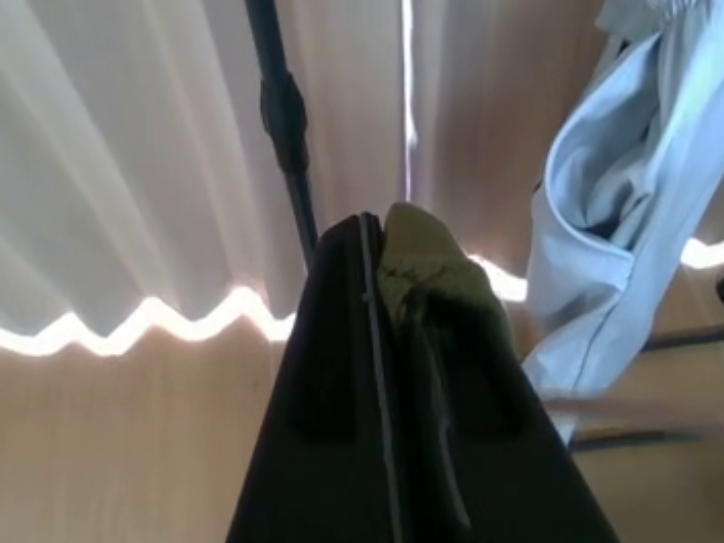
closer: pixel [1, 482] or pixel [415, 185]:
pixel [415, 185]
depth order pixel [688, 279] vs pixel [413, 171] - farther:
pixel [688, 279]
nearer item, pixel [626, 25] vs pixel [169, 398]:
pixel [626, 25]
camera range to pixel [197, 511] (inches):
46.8
